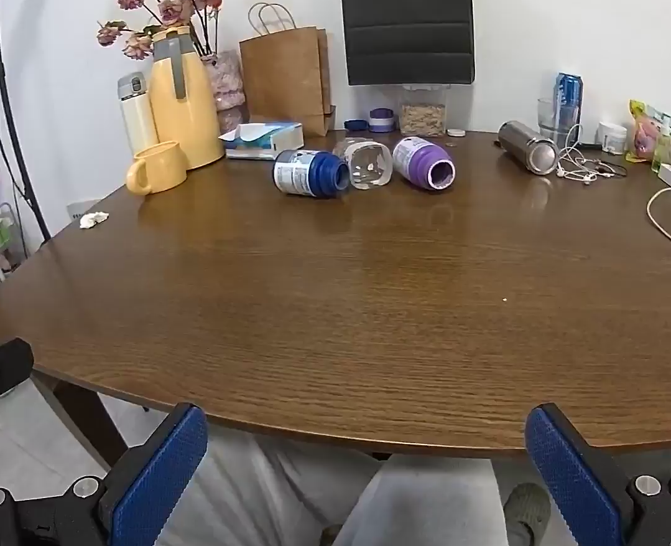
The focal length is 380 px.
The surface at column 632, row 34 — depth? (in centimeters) 54.2 cm
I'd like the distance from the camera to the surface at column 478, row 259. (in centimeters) 35.4 cm
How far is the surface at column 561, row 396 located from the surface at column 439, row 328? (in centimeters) 10.6 cm
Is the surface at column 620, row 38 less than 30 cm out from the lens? No
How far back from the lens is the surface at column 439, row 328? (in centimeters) 28.1 cm
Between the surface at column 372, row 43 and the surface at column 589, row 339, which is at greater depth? The surface at column 372, row 43
